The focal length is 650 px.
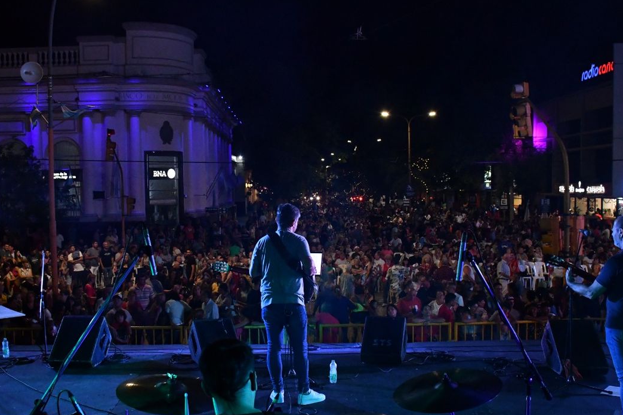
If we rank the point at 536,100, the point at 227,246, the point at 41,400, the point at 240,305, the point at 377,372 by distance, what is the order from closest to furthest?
the point at 41,400 < the point at 377,372 < the point at 240,305 < the point at 227,246 < the point at 536,100

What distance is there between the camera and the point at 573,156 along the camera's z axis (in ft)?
165

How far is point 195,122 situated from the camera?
121 feet

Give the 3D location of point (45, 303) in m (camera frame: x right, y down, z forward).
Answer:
(-4.89, 1.76, 11.71)

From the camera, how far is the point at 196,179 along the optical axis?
37487mm

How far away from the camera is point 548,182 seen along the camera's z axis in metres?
52.9

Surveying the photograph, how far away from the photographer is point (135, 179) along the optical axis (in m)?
34.1

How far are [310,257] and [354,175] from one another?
4924cm

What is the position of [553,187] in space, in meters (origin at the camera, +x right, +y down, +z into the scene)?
(19.50, -1.56, 52.51)

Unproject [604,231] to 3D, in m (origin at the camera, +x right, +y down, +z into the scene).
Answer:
(9.92, 0.84, 22.00)

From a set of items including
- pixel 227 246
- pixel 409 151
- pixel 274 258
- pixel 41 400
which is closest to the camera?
pixel 41 400

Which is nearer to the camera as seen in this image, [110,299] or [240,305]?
[110,299]

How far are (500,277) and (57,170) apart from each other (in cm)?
2657

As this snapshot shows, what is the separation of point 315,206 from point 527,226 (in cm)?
2872

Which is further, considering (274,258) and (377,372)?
(377,372)

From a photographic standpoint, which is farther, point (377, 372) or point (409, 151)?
point (409, 151)

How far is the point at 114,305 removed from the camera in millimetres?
10505

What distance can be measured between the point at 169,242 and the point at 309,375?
56.0 ft

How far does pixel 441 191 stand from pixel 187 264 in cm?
5055

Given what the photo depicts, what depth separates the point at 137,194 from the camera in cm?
3408

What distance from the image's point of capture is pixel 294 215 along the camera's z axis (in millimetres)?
6228

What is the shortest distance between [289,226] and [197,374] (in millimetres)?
2655

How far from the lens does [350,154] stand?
5438 cm
